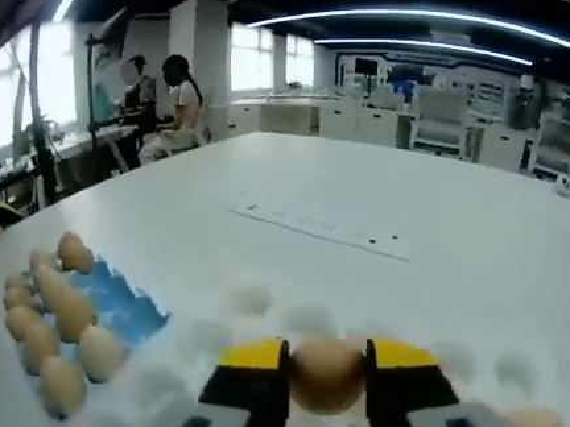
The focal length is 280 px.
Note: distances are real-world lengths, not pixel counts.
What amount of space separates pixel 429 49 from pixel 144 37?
5.887 meters

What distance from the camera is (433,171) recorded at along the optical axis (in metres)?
0.602

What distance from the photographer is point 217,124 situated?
363.9 cm

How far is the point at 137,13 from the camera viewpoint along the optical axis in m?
3.335

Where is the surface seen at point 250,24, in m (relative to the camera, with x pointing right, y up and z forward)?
(-0.884, 3.913, 4.792)

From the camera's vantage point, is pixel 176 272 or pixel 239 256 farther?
pixel 239 256

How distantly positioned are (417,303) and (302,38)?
23.108 ft

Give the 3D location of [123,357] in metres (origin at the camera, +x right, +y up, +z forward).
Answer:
(-0.118, -0.099, 0.152)

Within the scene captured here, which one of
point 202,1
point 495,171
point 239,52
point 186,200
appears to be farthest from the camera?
point 239,52

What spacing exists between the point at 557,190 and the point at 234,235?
810 mm

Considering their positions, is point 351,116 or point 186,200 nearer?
point 186,200

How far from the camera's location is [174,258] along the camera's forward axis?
0.319m

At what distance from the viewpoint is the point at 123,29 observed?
1176 millimetres

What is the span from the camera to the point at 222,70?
13.254ft

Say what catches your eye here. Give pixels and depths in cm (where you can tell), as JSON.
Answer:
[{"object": "white tray", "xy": [178, 380], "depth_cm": 14.3}, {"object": "spare egg", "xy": [533, 425]}]

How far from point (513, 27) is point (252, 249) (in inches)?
197.14

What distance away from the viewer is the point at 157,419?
0.386 feet

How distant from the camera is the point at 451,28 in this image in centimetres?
399.9
